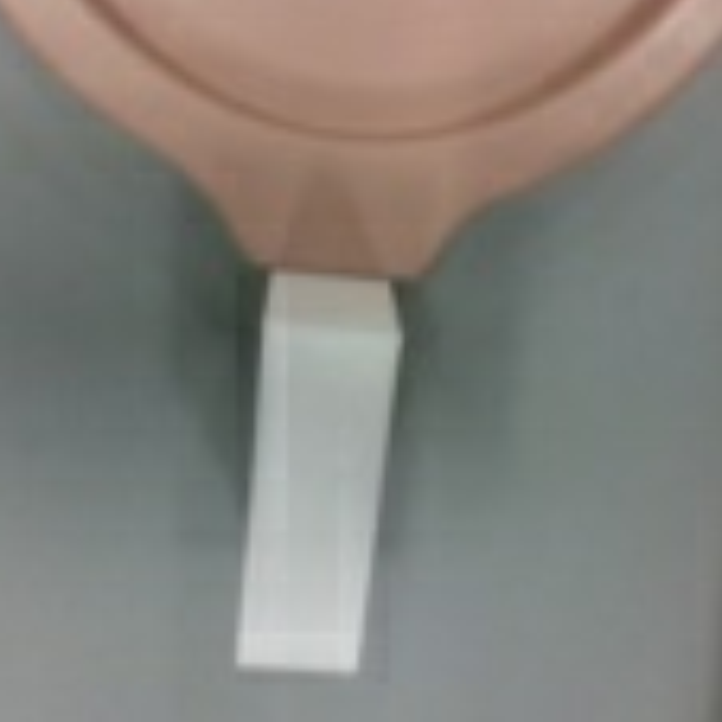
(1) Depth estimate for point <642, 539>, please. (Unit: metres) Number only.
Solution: 0.195
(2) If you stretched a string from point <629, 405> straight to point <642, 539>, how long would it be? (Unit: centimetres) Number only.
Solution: 3.0
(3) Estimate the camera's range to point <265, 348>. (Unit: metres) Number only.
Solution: 0.134
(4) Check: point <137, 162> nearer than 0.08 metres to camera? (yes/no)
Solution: No.
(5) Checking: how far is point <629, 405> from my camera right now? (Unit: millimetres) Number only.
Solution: 186
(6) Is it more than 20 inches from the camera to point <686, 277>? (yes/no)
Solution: No.
